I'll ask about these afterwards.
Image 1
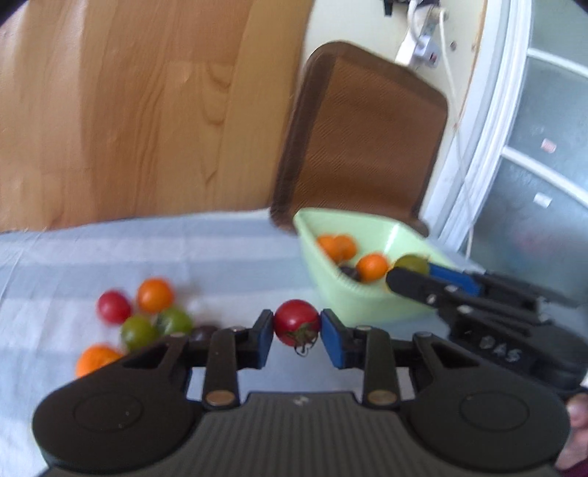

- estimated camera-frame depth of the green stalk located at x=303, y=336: 13.6 cm
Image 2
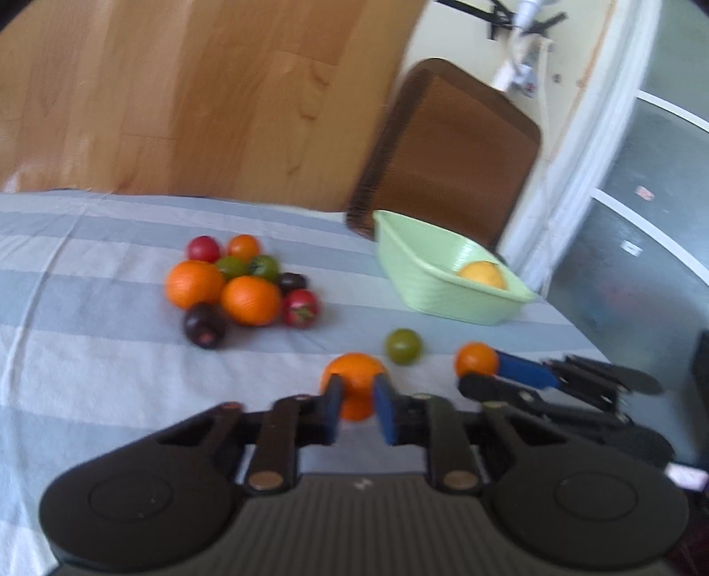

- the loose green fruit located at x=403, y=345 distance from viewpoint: 23.4 cm
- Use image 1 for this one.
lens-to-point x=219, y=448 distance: 4.1 cm
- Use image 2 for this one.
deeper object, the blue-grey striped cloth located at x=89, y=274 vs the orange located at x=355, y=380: the blue-grey striped cloth
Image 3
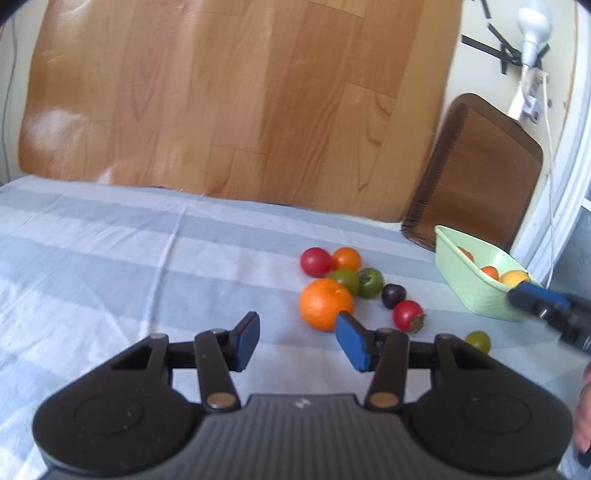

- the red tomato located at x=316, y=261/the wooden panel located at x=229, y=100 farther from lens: the wooden panel
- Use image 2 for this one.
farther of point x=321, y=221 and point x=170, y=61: point x=321, y=221
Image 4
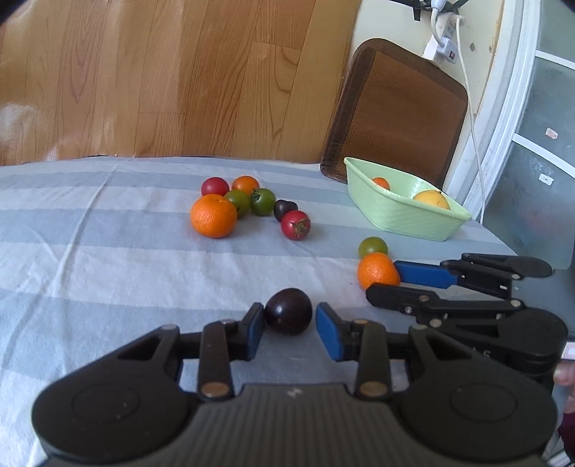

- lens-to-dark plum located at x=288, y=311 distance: 14.5 cm
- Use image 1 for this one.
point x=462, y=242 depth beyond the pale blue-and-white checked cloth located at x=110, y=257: 33.1 cm
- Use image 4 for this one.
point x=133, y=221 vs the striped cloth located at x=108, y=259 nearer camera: the striped cloth located at x=108, y=259
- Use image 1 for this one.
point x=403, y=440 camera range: 4.3 cm
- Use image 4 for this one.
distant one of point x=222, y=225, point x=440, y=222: point x=440, y=222
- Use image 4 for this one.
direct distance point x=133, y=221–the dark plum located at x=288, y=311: 17.2 cm
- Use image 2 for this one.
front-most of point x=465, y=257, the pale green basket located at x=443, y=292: the pale green basket located at x=443, y=292
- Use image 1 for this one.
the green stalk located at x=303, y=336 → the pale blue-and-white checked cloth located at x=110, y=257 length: 24.1 cm
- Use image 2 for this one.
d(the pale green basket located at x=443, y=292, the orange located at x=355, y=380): 17.9 cm
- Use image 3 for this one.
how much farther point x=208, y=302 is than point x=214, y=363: 11.9 cm
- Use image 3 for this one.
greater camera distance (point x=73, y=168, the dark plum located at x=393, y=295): point x=73, y=168
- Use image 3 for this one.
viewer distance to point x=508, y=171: 45.4 cm
